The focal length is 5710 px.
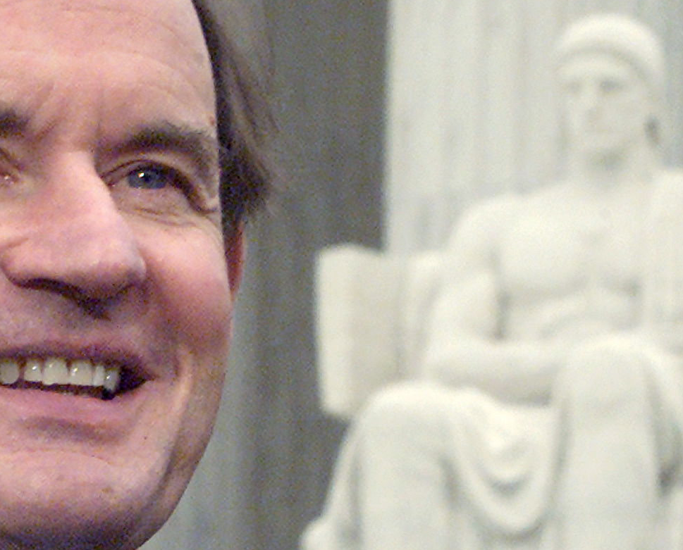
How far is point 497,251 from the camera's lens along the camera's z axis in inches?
1026

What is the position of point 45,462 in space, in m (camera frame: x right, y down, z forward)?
(-0.25, 0.16, 4.88)

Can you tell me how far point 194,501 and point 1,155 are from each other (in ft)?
95.4

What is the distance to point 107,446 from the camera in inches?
196

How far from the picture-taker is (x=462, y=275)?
2598 cm

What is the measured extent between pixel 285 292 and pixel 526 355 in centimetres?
1967

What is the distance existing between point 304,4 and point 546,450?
22.1 metres

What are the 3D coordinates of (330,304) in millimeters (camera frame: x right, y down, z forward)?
(-54, 140, 27079)

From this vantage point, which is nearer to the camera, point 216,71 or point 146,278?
point 146,278

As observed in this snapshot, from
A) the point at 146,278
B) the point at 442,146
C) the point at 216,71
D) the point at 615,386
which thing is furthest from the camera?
the point at 442,146

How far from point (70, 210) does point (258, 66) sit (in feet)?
4.53

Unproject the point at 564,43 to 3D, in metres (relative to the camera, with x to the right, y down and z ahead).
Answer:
(1.01, -1.06, 26.01)

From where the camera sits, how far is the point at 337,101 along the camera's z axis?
45799mm

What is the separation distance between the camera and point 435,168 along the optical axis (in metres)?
28.5

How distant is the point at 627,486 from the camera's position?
78.7ft

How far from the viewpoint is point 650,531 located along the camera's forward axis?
79.0 feet

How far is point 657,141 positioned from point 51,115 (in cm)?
2084

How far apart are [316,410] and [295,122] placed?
8.61ft

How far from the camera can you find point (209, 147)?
5364mm

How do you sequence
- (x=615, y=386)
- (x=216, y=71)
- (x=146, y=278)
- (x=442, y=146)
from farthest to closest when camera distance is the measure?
(x=442, y=146) > (x=615, y=386) > (x=216, y=71) > (x=146, y=278)

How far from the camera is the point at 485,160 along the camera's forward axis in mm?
28110

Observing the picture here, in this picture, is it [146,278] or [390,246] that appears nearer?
[146,278]

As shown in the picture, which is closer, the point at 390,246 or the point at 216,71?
the point at 216,71
